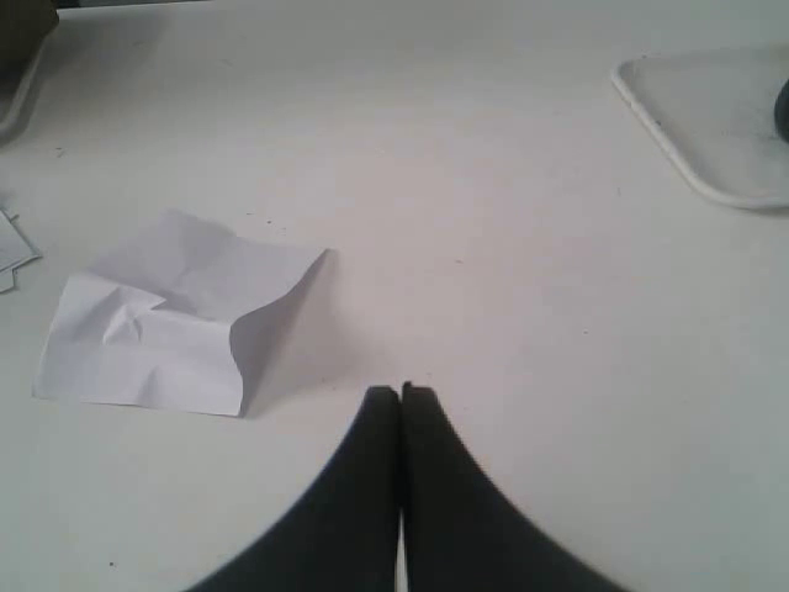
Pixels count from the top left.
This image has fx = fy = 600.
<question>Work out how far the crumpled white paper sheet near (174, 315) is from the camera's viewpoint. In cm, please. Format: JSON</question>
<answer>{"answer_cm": 28.6}</answer>
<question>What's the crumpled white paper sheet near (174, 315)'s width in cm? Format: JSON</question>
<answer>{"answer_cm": 10.9}</answer>
